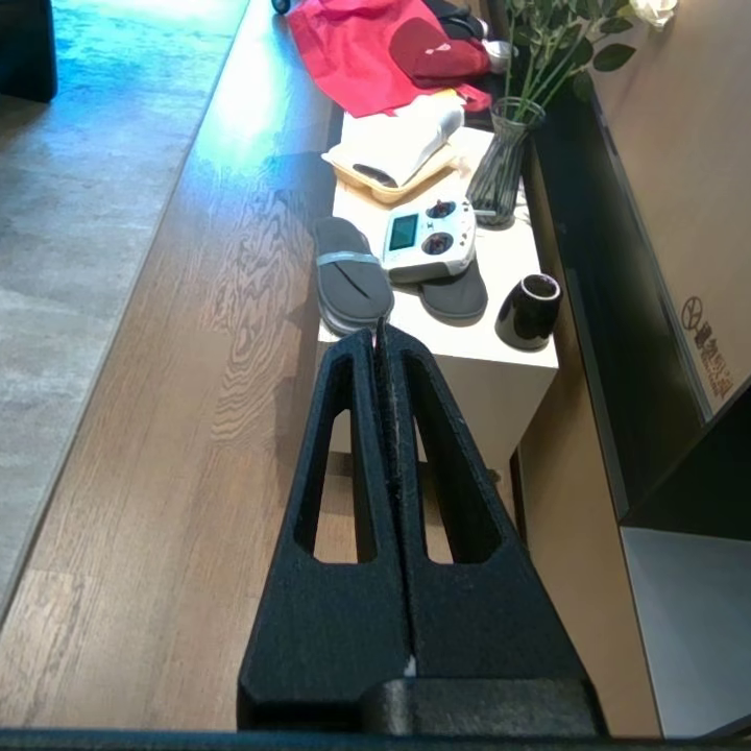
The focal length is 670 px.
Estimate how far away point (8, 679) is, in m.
1.053
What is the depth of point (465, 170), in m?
1.376
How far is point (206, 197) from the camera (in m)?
1.920
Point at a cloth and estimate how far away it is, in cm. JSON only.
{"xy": [441, 61], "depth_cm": 158.4}
